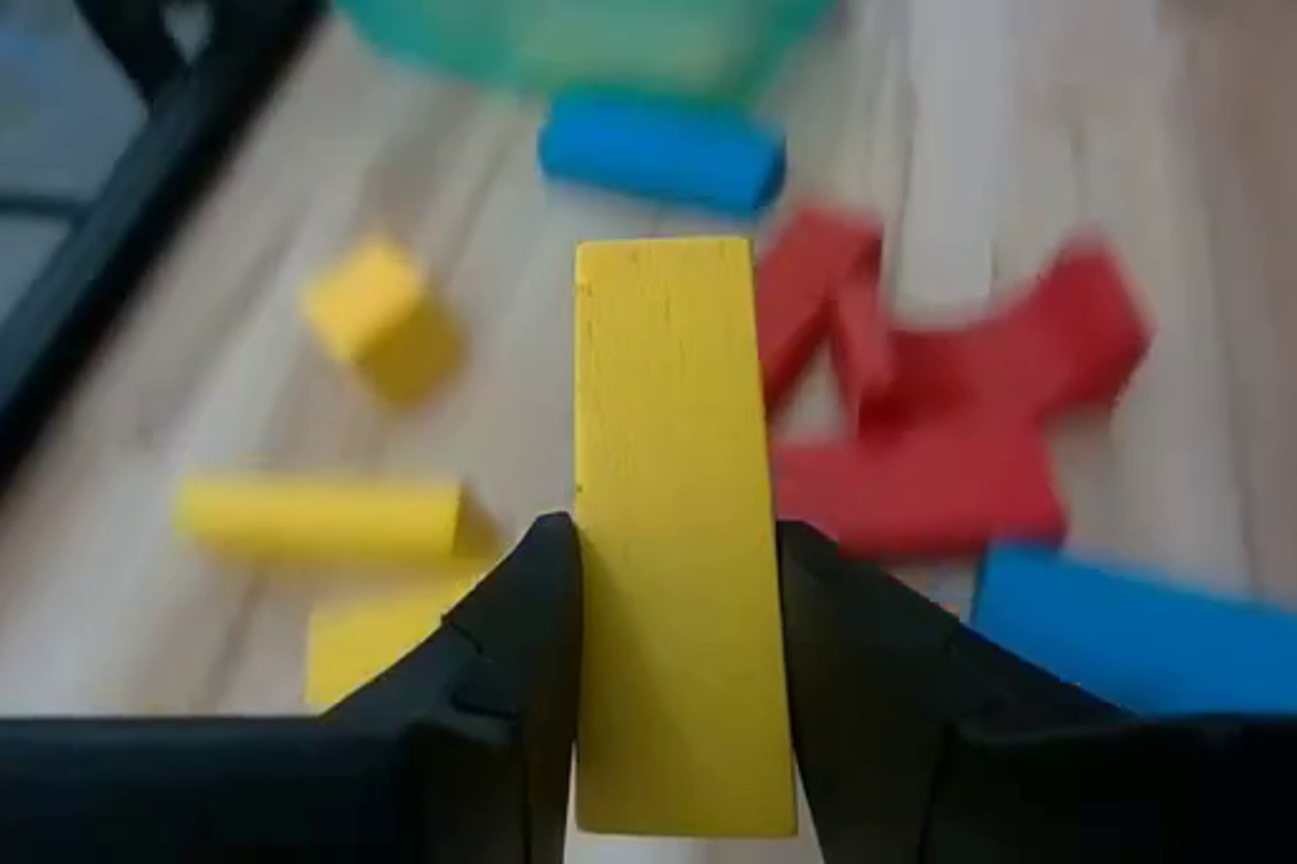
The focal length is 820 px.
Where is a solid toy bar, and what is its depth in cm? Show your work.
Pixel: (668, 502)
Opposite edges: (581, 544), (775, 535)
Span in the image = sqrt((775 - 581)^2 + (544 - 535)^2) = 194 px
Actual span ≈ 2.3 cm
Depth = focal length * actual span / span in the image = 820 * 2.3 / 194 = 9.7 cm
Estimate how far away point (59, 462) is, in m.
0.248
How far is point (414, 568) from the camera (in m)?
0.191
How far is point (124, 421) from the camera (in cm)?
25.2
